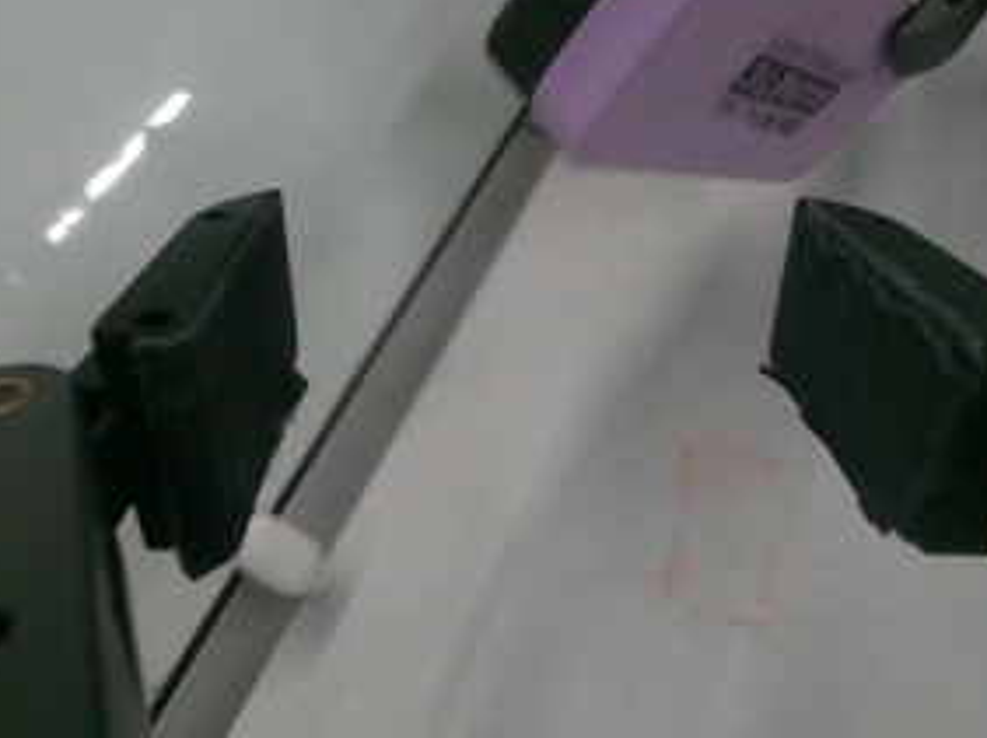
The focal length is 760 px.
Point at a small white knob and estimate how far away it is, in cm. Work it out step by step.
Location: (281, 557)
Edge pixels: (269, 590), (299, 530)
Size in the image = √((299 - 269)² + (590 - 530)²) = 67 px
Real size ≈ 1.4 cm
Depth = focal length × real size / size in the image = 760 × 1.4 / 67 = 15.9 cm
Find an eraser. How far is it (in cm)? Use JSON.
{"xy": [701, 47], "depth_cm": 13.0}
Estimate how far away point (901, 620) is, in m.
0.182
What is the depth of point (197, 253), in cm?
9.0
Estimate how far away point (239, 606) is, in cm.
18.6
